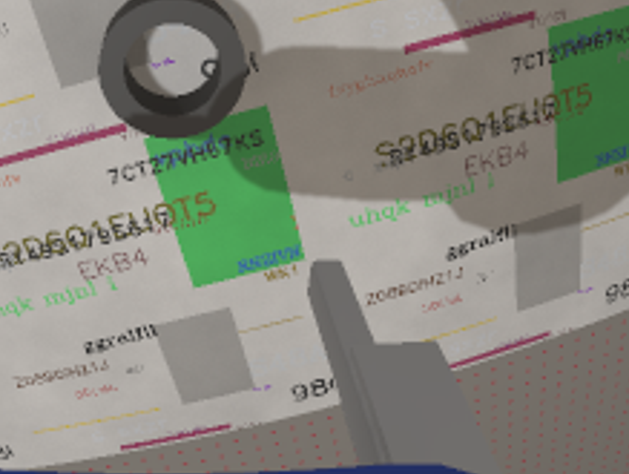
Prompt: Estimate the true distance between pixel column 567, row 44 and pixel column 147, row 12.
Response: Around 16.4 cm

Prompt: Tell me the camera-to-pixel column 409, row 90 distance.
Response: Around 27.3 cm

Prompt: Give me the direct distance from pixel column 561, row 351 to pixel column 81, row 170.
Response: Around 143.2 cm

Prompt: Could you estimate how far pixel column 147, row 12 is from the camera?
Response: Around 22.0 cm

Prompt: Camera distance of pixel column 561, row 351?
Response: Around 152.5 cm

